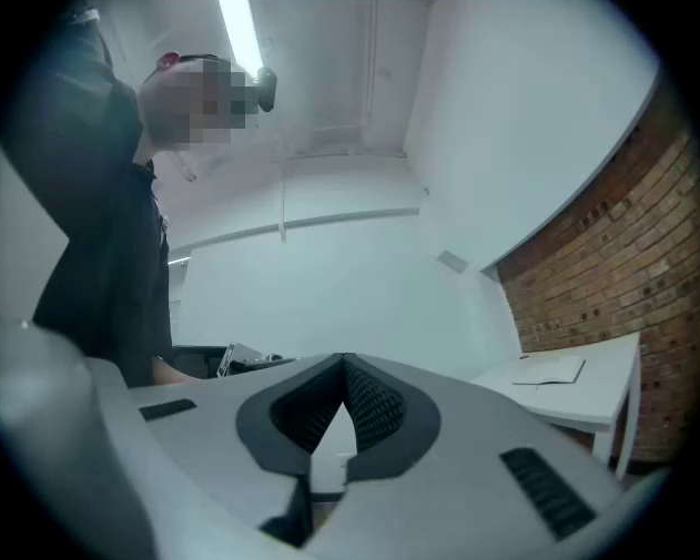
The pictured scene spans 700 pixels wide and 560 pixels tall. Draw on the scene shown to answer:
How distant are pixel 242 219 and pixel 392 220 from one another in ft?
4.631

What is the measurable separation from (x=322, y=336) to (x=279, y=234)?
0.916m

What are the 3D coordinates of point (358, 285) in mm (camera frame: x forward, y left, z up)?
(1209, -64, -40)

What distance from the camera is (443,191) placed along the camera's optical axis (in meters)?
1.335

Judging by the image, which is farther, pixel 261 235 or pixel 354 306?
pixel 261 235

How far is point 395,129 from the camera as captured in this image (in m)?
1.635

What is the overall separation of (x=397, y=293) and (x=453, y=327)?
492 millimetres

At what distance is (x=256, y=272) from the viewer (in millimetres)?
1195

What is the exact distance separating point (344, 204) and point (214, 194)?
1561 mm

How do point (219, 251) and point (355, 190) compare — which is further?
point (355, 190)

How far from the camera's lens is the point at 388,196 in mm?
1524

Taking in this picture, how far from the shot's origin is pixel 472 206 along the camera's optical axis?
3.435ft

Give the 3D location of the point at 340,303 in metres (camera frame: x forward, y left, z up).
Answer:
(1.149, 0.069, -0.162)

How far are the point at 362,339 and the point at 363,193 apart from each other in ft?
4.362

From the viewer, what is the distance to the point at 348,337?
1.060m

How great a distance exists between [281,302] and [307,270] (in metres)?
0.306

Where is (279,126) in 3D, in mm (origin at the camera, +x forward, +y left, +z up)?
(1424, 821, 1781)

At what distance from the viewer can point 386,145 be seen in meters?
1.852

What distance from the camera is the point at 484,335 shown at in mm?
1014

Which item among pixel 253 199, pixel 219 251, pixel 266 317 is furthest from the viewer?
pixel 253 199

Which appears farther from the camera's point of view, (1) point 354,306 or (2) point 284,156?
(2) point 284,156

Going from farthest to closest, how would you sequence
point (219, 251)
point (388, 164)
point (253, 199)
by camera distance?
point (388, 164) > point (253, 199) > point (219, 251)

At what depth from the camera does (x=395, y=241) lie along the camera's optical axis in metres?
1.382
